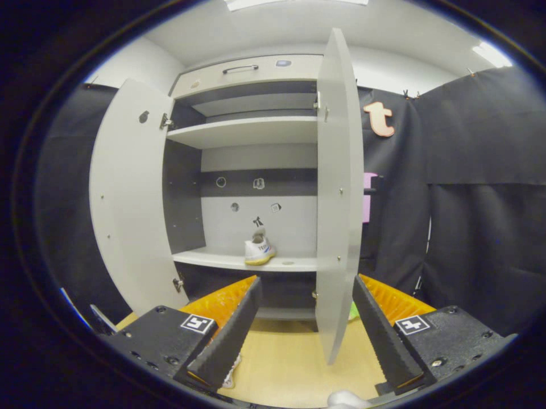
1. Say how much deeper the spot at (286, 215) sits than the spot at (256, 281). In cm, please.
approx. 59.8 centimeters
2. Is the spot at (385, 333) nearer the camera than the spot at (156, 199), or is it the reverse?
the spot at (385, 333)
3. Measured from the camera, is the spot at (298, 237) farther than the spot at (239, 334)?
yes
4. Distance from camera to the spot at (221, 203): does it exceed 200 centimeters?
no
